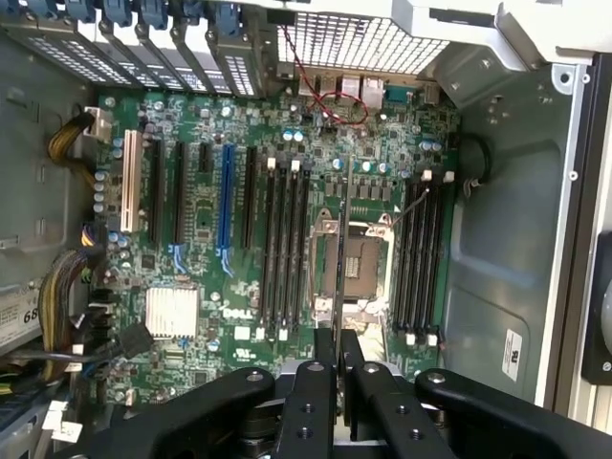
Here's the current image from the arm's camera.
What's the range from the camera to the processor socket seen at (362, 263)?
Roughly 13.6 in

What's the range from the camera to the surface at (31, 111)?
Roughly 10.0 in

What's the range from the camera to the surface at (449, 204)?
Roughly 13.6 in

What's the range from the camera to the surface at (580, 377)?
Roughly 8.0 in

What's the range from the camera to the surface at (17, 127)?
Roughly 9.6 in

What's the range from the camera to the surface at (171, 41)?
Roughly 8.9 in

